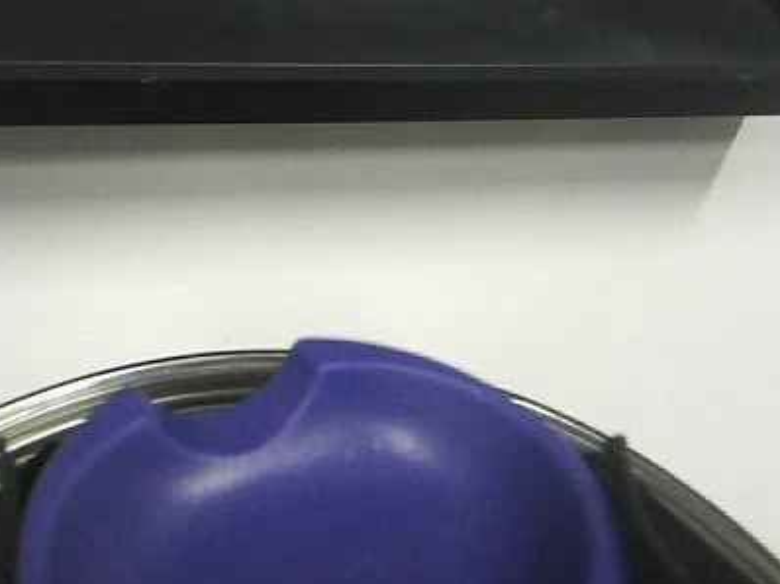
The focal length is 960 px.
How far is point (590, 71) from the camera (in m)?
0.38
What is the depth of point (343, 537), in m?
0.10
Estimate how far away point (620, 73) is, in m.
0.38
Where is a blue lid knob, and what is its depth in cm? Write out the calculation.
Location: (361, 559)
Endpoints: (22, 545), (622, 545)
Span in the image = 622 - 22 = 600 px
Real span ≈ 5.6 cm
Depth = focal length * real span / span in the image = 960 * 5.6 / 600 = 9.0 cm
